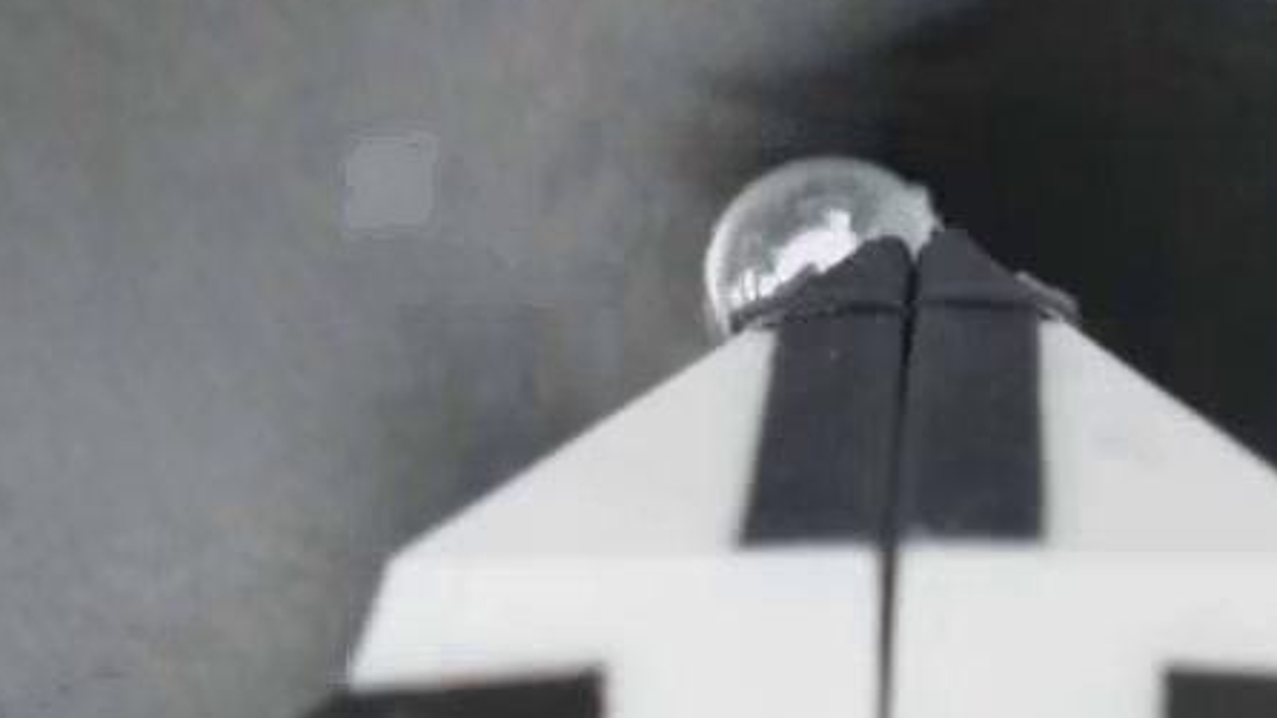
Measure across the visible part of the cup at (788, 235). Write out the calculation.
True size: about 4.7 cm
Edges: (701, 273), (909, 183)
Apparent size = sqrt((909 - 701)^2 + (273 - 183)^2) = 227 px
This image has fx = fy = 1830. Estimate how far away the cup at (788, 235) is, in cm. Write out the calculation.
Depth = focal length * true size / apparent size = 1830 * 4.7 / 227 = 37.9 cm
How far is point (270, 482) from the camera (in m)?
0.363
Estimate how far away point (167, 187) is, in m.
0.395
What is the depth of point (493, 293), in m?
0.380
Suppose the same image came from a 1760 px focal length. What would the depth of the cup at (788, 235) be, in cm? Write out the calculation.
Depth = focal length * true size / apparent size = 1760 * 4.7 / 227 = 36.4 cm
